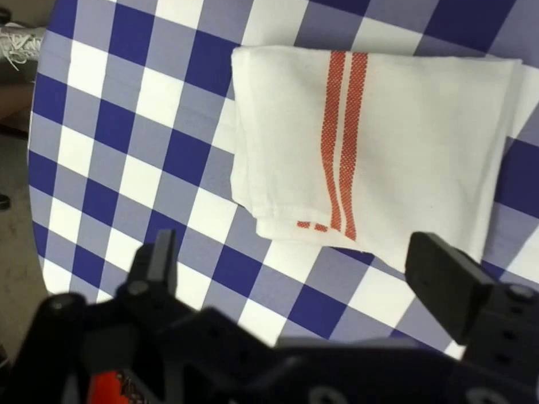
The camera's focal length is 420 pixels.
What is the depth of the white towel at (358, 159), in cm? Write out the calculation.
True size ≈ 19.6 cm
Edge pixels: (235, 152), (498, 167)
Apparent size = √((498 − 235)² + (167 − 152)²) = 263 px
Distance from the camera = focal length × true size / apparent size = 420 × 19.6 / 263 = 31.3 cm
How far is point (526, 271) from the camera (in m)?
0.309
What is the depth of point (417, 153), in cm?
31.0
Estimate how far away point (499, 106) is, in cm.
28.0
